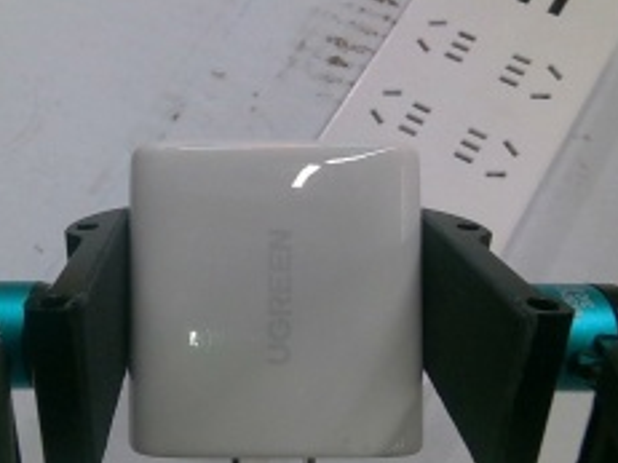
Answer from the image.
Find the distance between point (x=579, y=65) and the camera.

0.267 metres

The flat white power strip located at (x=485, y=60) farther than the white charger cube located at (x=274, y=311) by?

0.176 metres

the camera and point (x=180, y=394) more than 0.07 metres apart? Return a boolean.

True

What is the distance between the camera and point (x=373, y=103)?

0.259 metres

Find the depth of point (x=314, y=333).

0.093 metres

